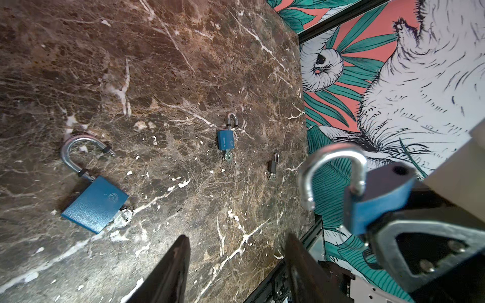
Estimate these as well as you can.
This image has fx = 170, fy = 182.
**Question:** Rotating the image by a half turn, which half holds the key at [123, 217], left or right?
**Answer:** right

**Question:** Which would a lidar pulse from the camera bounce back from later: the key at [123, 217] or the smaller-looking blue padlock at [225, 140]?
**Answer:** the smaller-looking blue padlock

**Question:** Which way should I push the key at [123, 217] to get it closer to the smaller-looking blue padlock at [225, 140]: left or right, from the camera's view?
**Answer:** right

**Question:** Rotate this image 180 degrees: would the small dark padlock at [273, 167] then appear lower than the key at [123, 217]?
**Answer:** yes

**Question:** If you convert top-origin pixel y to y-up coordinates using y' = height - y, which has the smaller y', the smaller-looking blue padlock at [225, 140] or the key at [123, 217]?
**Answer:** the key

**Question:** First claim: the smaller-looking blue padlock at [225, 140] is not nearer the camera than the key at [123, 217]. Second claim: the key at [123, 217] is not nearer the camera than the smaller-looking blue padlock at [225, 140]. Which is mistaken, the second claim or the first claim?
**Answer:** the second claim

